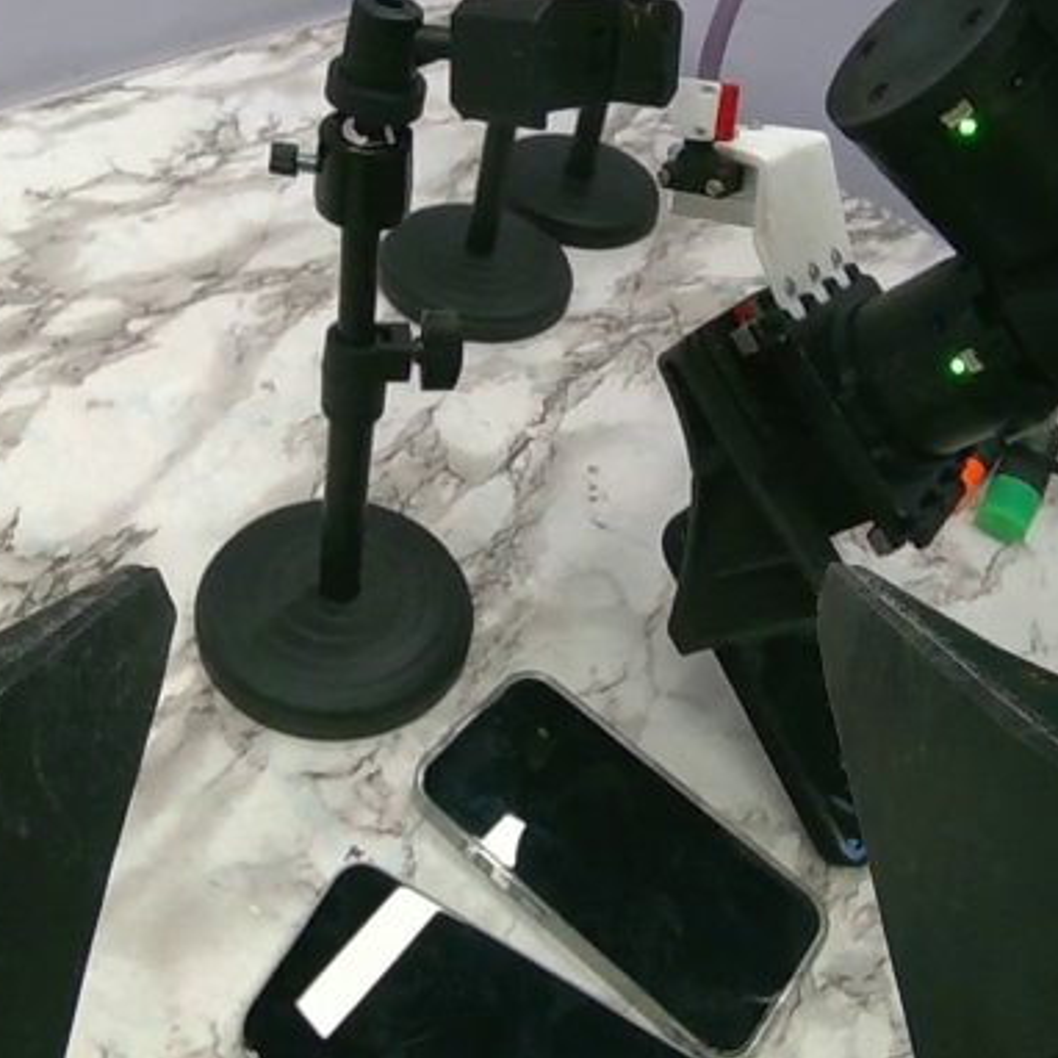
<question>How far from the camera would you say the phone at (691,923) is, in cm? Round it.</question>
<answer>38</answer>
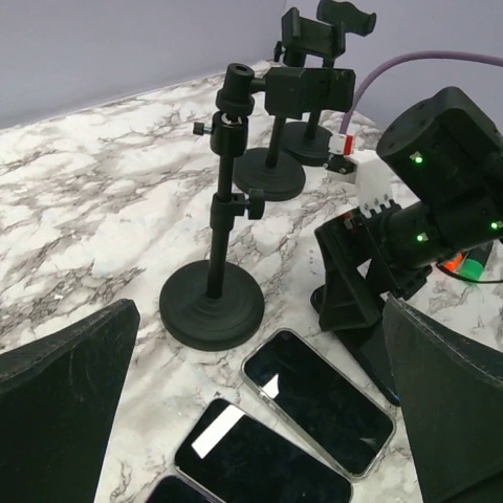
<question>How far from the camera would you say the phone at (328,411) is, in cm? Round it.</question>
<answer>39</answer>
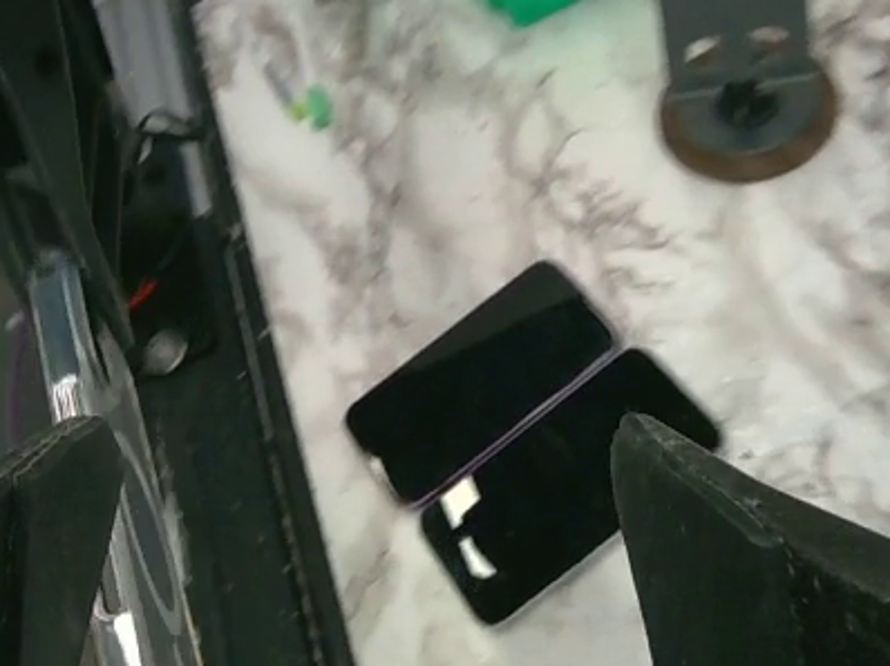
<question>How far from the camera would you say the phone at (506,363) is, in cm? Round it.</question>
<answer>46</answer>
